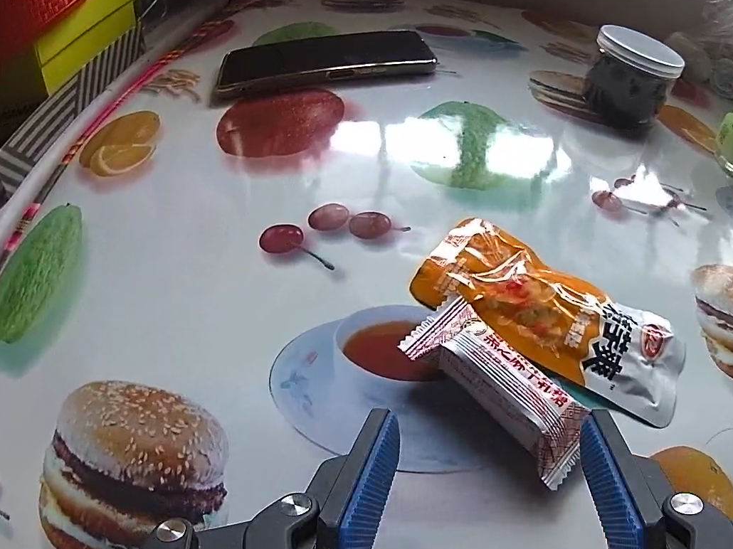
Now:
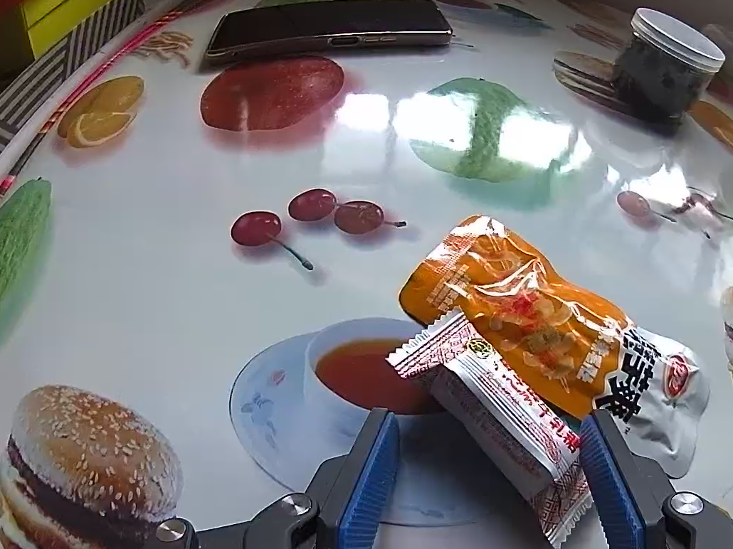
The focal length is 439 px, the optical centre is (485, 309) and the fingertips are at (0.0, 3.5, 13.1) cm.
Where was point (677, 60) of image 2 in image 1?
[640, 71]
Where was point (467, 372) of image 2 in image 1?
[464, 350]
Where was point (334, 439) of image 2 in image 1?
[362, 403]
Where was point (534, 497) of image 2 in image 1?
[532, 447]
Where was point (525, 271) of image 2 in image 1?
[514, 260]
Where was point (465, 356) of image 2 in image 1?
[461, 336]
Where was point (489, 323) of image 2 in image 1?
[486, 303]
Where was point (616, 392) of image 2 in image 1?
[599, 354]
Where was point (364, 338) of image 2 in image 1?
[383, 322]
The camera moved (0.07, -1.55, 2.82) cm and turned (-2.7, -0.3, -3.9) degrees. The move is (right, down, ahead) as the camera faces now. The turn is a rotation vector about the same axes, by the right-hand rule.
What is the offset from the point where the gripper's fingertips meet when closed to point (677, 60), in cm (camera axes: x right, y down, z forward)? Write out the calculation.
In image 1: (640, 71)
Lens distortion: too large to triangulate
Estimated depth ≈ 23.3 cm
Right of the camera ≈ 12.5 cm
Down from the camera ≈ -16.3 cm
Offset = (right, down, depth) - fingertips = (12.5, -16.3, 23.3) - (0.0, 3.5, 13.1) = (12.5, -19.8, 10.2) cm
Between the fingers? no
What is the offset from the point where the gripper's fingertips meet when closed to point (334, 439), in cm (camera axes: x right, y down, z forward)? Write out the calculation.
In image 1: (362, 403)
Lens distortion: noticeable, but triangulation still works here
With the camera's turn undone = (362, 403) rotated by (2.7, 0.3, 3.9) degrees = (360, 373)
Parallax in y = 373 - 439 = -66 px
Pixels from centre = 373 - 309 = 64 px
Depth = (focal length × move down - pixels from centre × move ahead) / parallax = (439 × (-1.55) - 64 × 2.82) / (-66) = (-680.45 - 180.48) / (-66) = -860.93 / (-66) = 13.0 cm
Right of the camera ≈ -4.8 cm
Down from the camera ≈ 4.1 cm
Offset = (right, down, depth) - fingertips = (-4.8, 4.1, 13.0) - (0.0, 3.5, 13.1) = (-4.8, 0.6, -0.1) cm
Between the fingers? maybe
